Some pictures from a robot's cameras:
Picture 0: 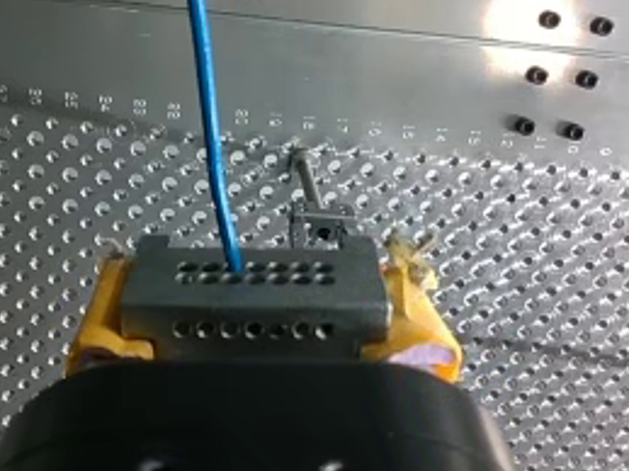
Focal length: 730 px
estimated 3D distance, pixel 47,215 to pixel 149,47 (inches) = 5.1
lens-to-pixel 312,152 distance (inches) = 18.3
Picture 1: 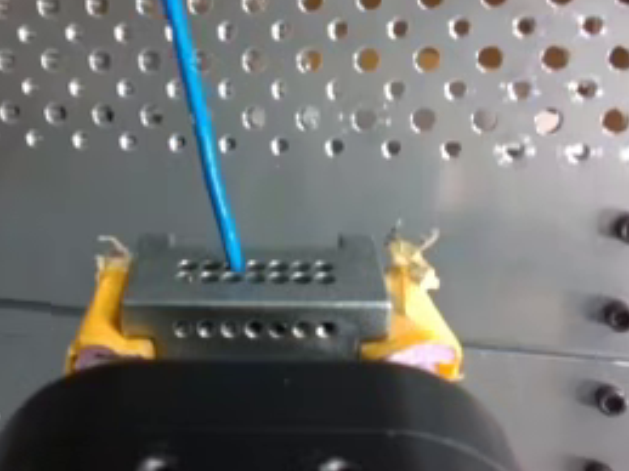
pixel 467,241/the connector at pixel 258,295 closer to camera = connector at pixel 258,295
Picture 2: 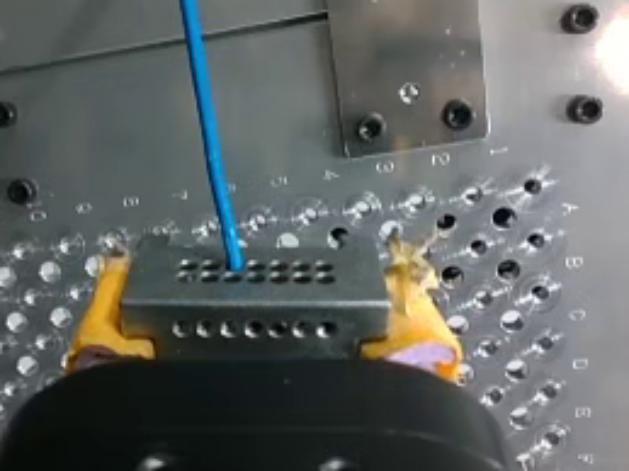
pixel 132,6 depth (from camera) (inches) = 10.6
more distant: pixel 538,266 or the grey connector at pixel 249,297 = pixel 538,266
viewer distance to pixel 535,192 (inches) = 11.1
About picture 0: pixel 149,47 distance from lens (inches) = 17.1
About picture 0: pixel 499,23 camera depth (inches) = 17.5
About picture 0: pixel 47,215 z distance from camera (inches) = 18.4
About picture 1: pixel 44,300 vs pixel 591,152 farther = pixel 44,300
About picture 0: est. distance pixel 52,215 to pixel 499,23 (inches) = 11.9
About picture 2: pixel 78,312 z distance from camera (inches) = 11.8
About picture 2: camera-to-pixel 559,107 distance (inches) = 10.9
